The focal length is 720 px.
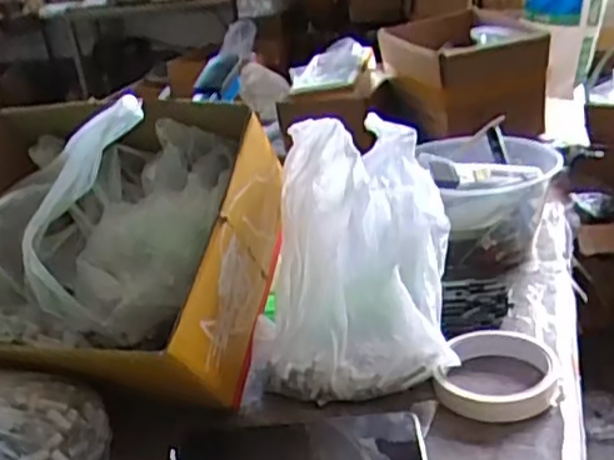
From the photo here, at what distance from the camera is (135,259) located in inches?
20.41

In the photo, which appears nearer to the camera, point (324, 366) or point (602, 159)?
point (324, 366)

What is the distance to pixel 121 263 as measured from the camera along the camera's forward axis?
523 millimetres

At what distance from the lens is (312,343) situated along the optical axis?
548mm

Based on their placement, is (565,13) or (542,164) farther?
(565,13)

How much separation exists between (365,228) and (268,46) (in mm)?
1619

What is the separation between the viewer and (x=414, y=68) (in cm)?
158.8

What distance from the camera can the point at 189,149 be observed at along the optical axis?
544 mm

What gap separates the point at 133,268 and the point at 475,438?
0.863ft

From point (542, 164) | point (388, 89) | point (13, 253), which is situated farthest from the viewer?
point (388, 89)

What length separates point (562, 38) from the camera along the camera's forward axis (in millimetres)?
1843

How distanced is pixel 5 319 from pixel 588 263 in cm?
134.4

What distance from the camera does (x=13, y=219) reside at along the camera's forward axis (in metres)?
0.517

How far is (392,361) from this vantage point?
528 millimetres

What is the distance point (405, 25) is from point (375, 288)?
1248 millimetres

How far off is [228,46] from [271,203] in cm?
180.9

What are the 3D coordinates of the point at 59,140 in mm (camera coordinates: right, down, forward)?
(-202, -73, 589)

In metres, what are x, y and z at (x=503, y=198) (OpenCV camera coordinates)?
(0.175, -0.028, 0.645)

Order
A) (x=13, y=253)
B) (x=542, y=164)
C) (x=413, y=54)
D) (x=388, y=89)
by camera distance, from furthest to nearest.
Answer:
(x=388, y=89) > (x=413, y=54) > (x=542, y=164) > (x=13, y=253)

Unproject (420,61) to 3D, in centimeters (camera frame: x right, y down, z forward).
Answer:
(24.8, -36.6, 157.4)

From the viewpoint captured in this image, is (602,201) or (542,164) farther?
(602,201)

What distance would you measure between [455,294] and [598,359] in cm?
112.2

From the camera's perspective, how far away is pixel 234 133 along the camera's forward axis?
55.3 cm
